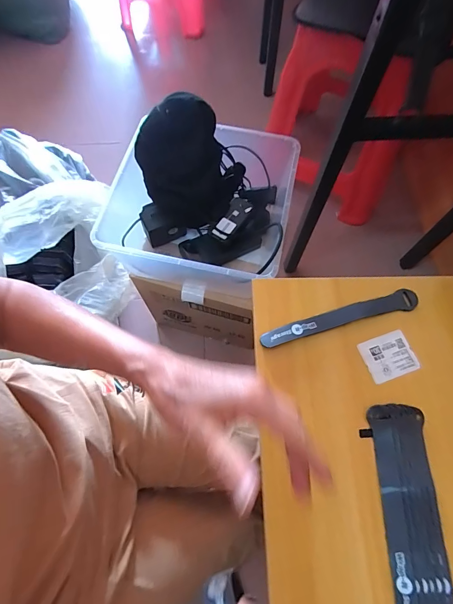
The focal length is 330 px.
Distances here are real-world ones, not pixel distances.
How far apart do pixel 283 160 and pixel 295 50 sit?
291 millimetres

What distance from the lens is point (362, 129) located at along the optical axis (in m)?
0.526

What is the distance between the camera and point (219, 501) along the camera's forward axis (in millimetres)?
518

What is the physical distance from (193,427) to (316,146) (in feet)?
4.643

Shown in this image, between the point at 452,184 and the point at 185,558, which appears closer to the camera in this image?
the point at 185,558

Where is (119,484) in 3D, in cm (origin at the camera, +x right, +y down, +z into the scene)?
(-13.0, 22.3, 40.5)

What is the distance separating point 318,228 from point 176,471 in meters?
0.879

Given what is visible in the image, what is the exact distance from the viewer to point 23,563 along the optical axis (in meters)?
0.257

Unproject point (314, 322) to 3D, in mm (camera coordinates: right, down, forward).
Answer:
(104, 24, 392)

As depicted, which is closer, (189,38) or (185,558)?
(185,558)

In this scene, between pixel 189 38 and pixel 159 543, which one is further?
pixel 189 38

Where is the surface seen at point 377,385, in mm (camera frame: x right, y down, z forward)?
(171, 94, 376)

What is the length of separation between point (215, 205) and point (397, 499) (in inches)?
19.61

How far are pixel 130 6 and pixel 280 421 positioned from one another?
1.730 metres

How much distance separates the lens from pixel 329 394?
14.60 inches

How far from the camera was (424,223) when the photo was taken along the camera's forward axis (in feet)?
3.304

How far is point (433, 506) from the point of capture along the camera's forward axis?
1.085 ft

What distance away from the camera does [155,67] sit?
1.573 meters

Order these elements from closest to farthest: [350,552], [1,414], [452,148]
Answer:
[1,414]
[350,552]
[452,148]

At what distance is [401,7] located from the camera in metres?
0.373

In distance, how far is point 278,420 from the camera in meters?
0.216

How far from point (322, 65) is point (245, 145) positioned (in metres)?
0.336

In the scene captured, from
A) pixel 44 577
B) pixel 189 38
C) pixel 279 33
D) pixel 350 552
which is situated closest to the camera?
pixel 44 577
